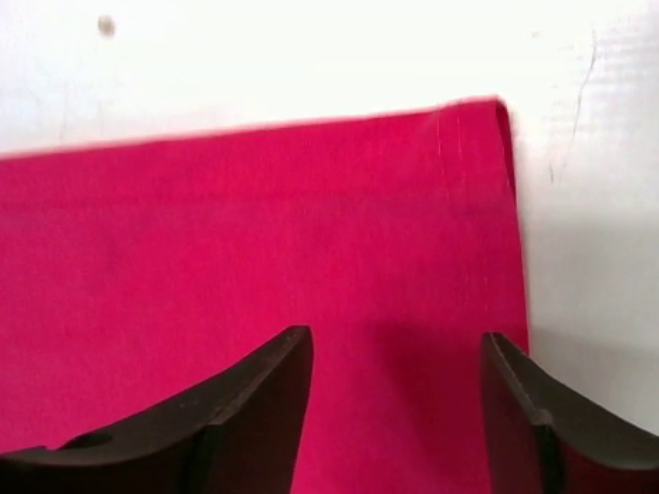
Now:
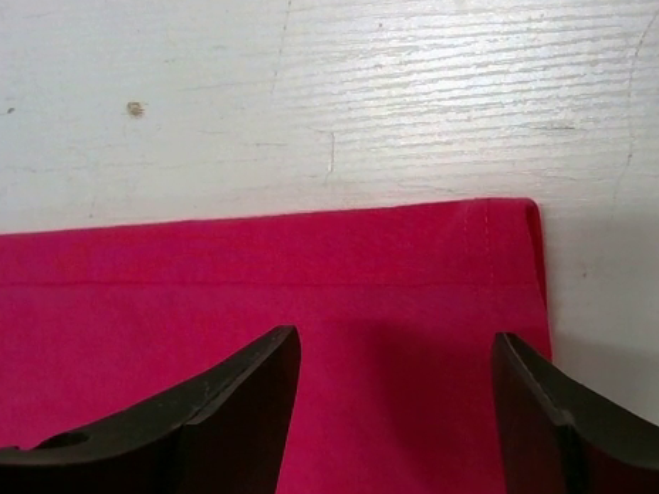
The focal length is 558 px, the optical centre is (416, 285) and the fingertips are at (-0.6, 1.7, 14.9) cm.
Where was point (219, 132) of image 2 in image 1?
[191, 46]
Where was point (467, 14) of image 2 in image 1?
out of view
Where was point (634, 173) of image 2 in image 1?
[597, 80]
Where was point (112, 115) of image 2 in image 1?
[82, 32]
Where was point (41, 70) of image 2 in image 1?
out of view
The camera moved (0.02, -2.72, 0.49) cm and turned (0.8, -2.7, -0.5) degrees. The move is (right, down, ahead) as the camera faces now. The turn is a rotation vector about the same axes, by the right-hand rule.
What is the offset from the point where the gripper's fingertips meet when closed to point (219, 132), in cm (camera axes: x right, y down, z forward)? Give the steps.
Same point in image 1: (191, 46)
Lens distortion: small
Without the rotation = (191, 46) rotated by (-0.8, 2.7, 0.5) degrees = (224, 57)
Shift in y = 57 − 132 = -75 px
Pixels from centre = 57 − 285 = -228 px
Depth = (focal length × move down − pixels from centre × move ahead) ÷ shift = (558 × (-2.72) − (-228) × 0.49) ÷ (-75) = (-1517.76 − (-111.72)) ÷ (-75) = -1406.04 ÷ (-75) = 18.7 cm
Right of the camera = (x − centre x) × depth ÷ focal length = (219 − 416) × 18.7 ÷ 558 = -6.6 cm
Down from the camera = (y − centre y) × depth ÷ focal length = (132 − 285) × 18.7 ÷ 558 = -5.1 cm
From the fingertips = (right, down, depth) − fingertips = (-6.6, -5.1, 18.7) − (-0.6, 1.7, 14.9) = (-6.0, -6.8, 3.8) cm
If I closed now, would that point be between the fingertips? no
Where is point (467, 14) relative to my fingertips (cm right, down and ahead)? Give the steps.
Same point in image 1: out of view, so can't triangulate
Depth by eye ≈ 16.1 cm
Right of the camera = (x − centre x) × depth ÷ focal length = (467 − 416) × 16.1 ÷ 558 = 1.5 cm
Down from the camera = (y − centre y) × depth ÷ focal length = (14 − 285) × 16.1 ÷ 558 = -7.8 cm
From the fingertips = (right, down, depth) − fingertips = (1.5, -7.8, 16.1) − (-0.6, 1.7, 14.9) = (2.1, -9.5, 1.2) cm
If I closed now, would that point be between the fingertips? no
